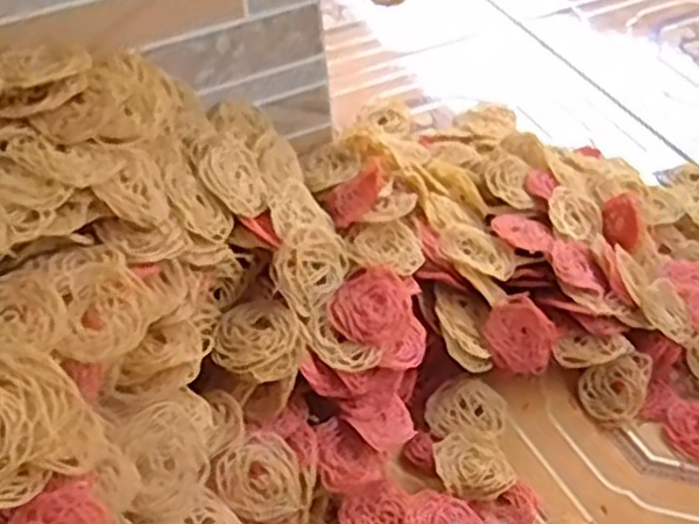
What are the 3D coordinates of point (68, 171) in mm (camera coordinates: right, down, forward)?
(-161, -48, 525)

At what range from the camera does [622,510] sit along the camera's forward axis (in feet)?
1.959

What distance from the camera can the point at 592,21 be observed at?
45.01 inches

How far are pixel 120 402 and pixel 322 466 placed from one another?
15.0 cm

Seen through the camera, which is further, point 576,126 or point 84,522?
point 576,126

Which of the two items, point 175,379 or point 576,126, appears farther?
point 576,126

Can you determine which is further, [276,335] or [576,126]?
[576,126]

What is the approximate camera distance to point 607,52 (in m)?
1.085

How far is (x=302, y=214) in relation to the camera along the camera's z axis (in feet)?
2.125

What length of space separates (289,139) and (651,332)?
1.131 ft

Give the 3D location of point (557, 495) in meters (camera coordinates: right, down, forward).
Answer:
(0.163, 0.182, 0.613)

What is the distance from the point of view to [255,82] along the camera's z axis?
69.1 cm

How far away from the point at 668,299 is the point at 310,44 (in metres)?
0.361

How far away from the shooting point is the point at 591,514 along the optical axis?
0.598m

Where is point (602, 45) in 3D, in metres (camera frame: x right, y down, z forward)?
(0.329, -0.270, 1.097)

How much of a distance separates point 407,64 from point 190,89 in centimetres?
55.4

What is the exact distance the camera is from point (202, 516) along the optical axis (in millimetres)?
530

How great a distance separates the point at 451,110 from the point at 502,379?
42.4 cm

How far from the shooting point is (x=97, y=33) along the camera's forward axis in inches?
25.42

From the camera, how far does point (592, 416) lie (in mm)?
666

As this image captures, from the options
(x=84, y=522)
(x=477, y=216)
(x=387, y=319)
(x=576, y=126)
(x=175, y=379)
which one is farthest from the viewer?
(x=576, y=126)

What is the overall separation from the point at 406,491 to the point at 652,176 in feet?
1.600

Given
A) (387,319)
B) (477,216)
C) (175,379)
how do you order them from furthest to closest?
(477,216) → (387,319) → (175,379)
